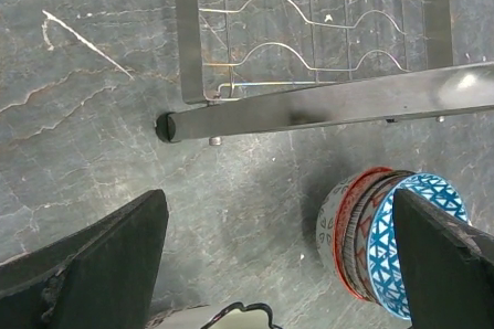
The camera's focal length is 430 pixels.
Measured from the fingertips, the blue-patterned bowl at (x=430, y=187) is 24.1 centimeters away.
